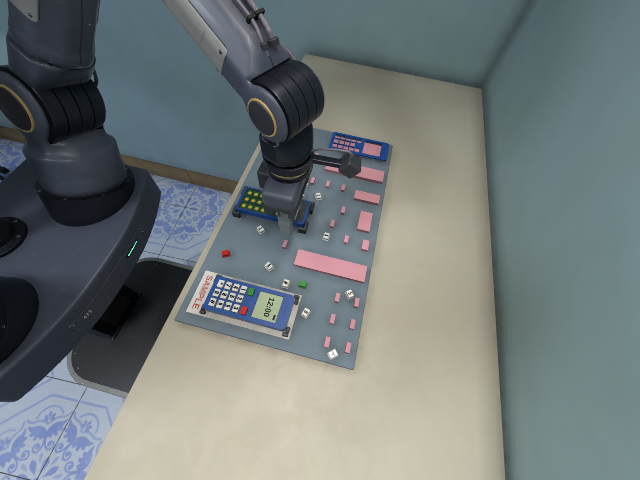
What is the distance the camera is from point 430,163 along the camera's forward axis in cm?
69.1

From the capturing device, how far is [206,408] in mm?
418

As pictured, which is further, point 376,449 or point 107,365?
point 107,365

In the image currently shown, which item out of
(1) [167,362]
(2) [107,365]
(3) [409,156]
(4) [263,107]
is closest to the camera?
(4) [263,107]

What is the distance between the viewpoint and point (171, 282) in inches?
43.92

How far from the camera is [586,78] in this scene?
0.435m

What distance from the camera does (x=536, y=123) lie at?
53.7 centimetres

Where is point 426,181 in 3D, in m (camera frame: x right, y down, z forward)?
(0.244, -0.134, 0.662)

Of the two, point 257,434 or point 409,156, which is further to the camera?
point 409,156

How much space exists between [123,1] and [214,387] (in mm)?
1183

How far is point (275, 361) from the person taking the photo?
0.454 meters

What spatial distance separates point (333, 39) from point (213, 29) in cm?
71.2

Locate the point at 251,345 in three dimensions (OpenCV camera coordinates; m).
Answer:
(-0.110, 0.170, 0.464)

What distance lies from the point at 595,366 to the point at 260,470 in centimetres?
42.2

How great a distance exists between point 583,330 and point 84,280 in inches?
29.01

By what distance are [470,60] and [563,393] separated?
0.848 m

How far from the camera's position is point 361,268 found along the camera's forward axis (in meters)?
0.525

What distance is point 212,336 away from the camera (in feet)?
1.533

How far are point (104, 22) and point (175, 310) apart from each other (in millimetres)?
1114

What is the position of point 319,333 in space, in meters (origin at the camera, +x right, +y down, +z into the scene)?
(-0.001, 0.153, 0.471)

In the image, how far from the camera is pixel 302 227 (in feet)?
1.817

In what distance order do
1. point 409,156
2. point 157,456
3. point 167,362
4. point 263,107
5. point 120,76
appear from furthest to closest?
point 120,76 → point 409,156 → point 167,362 → point 157,456 → point 263,107

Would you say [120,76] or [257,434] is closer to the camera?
[257,434]
